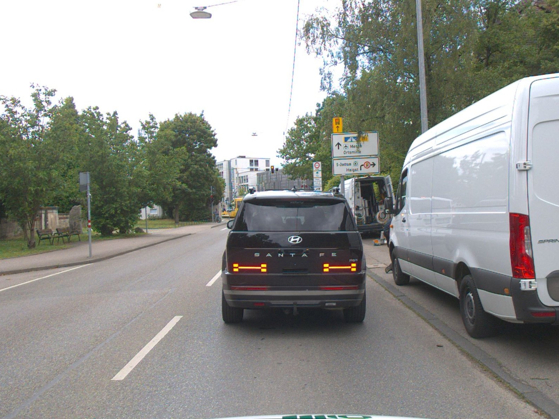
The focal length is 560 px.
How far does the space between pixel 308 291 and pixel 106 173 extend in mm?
28016

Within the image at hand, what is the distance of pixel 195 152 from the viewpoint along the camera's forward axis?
60274 millimetres

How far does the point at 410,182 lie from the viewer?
9455 millimetres

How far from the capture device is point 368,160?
78.3 ft

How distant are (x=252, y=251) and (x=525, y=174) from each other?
10.2 feet

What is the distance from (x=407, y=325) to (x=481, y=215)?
198 cm

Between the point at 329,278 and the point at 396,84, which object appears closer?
the point at 329,278

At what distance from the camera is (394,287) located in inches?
409

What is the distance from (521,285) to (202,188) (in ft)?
187

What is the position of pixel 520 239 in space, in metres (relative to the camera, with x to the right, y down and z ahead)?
(2.22, 0.26, 5.14)

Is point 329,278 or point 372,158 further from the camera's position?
point 372,158

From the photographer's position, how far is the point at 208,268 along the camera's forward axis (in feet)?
46.8

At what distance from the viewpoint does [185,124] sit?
60393mm

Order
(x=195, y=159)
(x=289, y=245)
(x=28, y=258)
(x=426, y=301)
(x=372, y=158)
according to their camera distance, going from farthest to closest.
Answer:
(x=195, y=159), (x=372, y=158), (x=28, y=258), (x=426, y=301), (x=289, y=245)

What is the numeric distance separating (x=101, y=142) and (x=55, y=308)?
24.2m

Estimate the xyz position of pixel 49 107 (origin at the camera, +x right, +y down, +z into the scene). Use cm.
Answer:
(-949, -403, 2359)

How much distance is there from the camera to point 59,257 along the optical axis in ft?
67.3

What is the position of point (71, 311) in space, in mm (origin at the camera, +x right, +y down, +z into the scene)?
(-3247, 1518, 8932)

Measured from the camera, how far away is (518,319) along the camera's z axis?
549cm

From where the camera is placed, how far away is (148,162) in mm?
34788

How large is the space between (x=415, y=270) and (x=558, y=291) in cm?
443

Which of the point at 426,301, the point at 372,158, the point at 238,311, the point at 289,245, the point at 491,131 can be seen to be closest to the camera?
the point at 491,131

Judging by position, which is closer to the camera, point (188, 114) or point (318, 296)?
point (318, 296)
